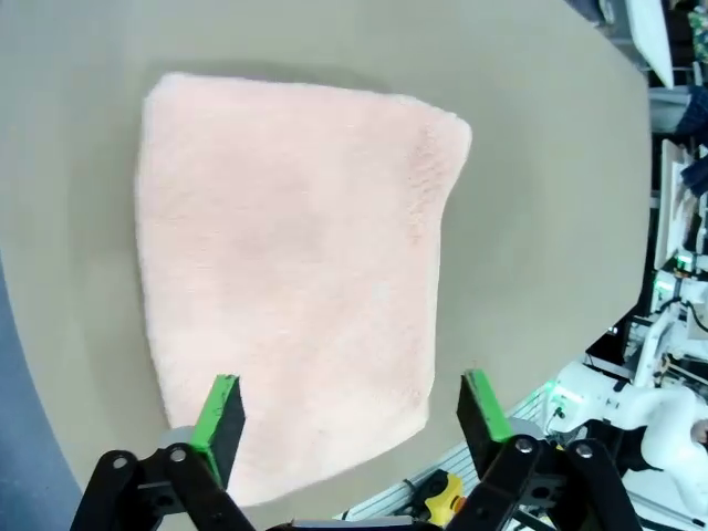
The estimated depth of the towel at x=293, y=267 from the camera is 0.27 m.
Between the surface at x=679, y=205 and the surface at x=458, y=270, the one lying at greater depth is the surface at x=679, y=205.
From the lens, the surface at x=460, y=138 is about 0.33 m away.
